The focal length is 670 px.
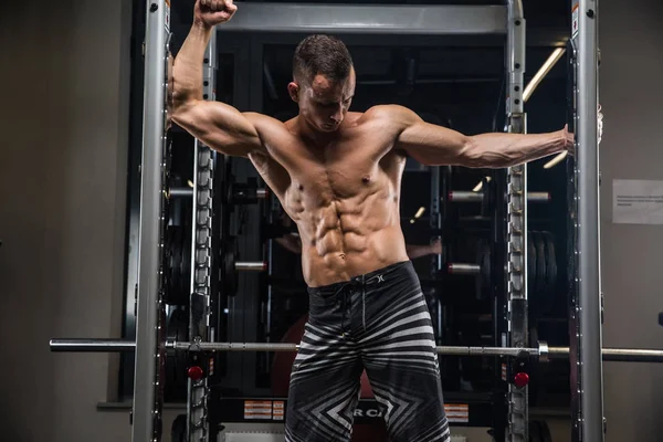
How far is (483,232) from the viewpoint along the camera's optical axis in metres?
4.11

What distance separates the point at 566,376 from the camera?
4137 mm

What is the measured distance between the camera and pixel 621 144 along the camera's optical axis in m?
3.59

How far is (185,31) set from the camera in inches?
138

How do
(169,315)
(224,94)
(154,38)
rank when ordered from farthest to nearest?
(224,94) > (169,315) > (154,38)

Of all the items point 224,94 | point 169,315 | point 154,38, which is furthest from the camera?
point 224,94

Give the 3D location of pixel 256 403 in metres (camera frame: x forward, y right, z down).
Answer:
(2.80, -0.31, 0.77)

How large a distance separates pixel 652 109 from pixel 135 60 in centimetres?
285

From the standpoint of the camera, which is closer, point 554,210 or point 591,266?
point 591,266

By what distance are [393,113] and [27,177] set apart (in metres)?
2.43

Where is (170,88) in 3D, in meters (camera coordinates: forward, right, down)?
(1.74, -0.42, -0.35)

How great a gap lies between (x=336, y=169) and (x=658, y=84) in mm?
2544

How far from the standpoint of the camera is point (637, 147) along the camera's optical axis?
11.8 feet

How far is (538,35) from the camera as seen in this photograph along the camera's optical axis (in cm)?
353

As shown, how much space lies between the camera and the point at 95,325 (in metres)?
3.47

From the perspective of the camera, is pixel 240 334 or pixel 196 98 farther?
pixel 240 334

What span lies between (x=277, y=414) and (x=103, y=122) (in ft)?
6.08

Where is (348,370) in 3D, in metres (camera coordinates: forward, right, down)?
(1.86, 0.05, 0.42)

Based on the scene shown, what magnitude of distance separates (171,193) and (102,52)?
118 centimetres

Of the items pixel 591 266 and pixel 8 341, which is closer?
pixel 591 266

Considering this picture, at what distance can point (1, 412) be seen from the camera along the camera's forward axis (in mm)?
3480

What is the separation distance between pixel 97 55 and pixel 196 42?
84.4 inches

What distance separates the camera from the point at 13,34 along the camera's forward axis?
3.61 meters
